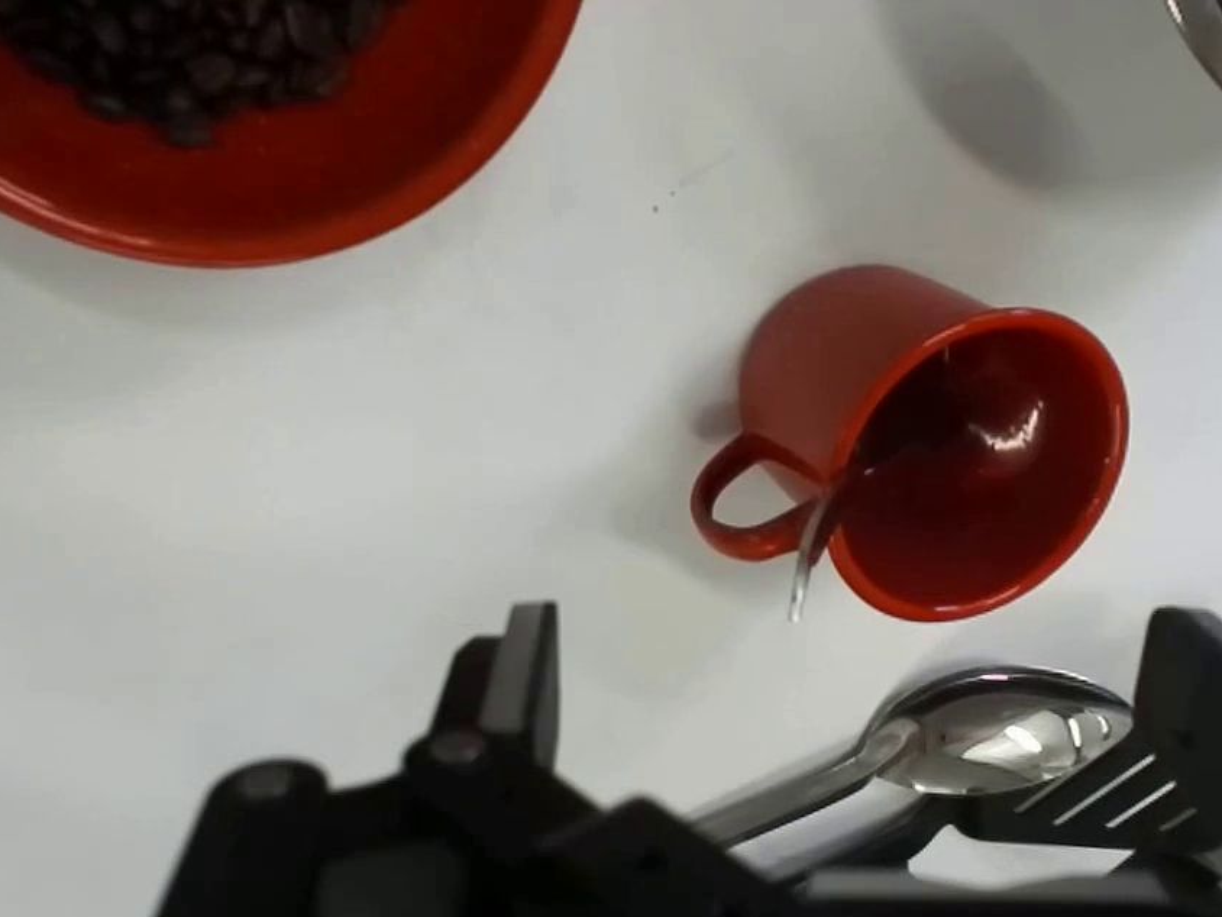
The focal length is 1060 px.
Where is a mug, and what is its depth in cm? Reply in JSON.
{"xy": [930, 403], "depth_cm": 34.0}
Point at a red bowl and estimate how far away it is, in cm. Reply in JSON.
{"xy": [319, 176], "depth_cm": 25.5}
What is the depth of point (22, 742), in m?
0.332
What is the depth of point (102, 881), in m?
0.362
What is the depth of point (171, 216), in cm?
23.3
